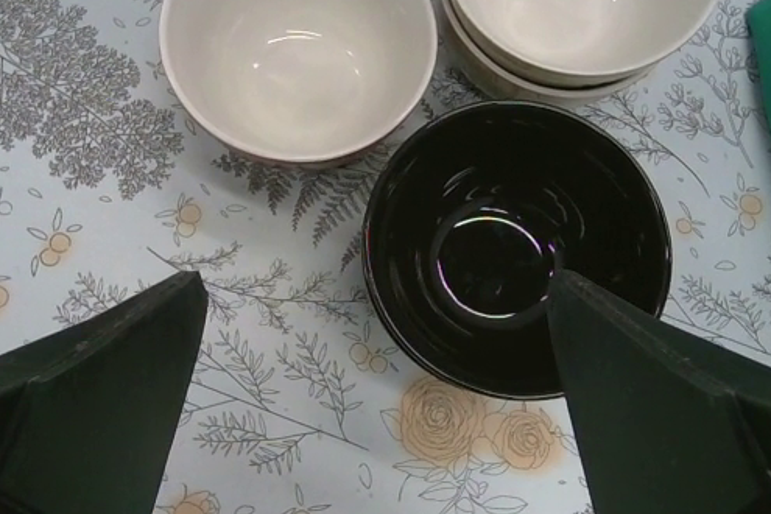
**Horizontally, is the gripper to the left or right of the glossy black ceramic bowl at pixel (506, 193) in the frame?**
Left

**Horizontal direction for moving the cream bowl at pixel (298, 38) to the glossy black ceramic bowl at pixel (506, 193)? (left/right)**
Right

**Up or down in the image: which way must the glossy black ceramic bowl at pixel (506, 193) move to reach the cream bowl at pixel (298, 38)?**
Up

